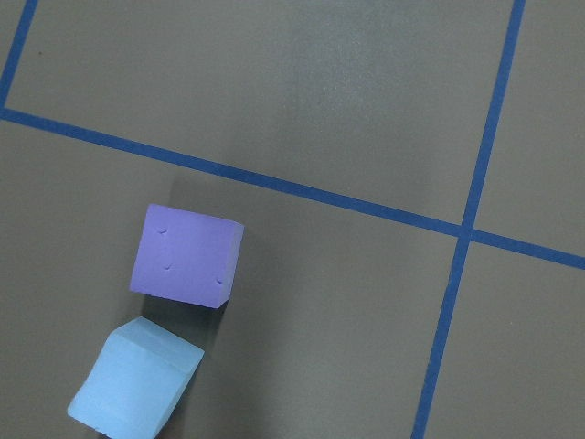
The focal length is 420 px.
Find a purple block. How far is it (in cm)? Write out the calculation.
Position in the image: (186, 267)
Edges: (177, 301), (196, 213)
Size in the image = √((196 - 177)² + (301 - 213)²) = 90 px
Physical size ≈ 6.0 cm
Depth = focal length · physical size / size in the image = 420 · 6.0 / 90 = 28.0 cm
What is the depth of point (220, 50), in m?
0.36
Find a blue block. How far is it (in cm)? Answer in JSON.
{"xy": [138, 388], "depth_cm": 27.4}
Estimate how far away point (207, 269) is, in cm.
28.5
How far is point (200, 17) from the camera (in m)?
0.36
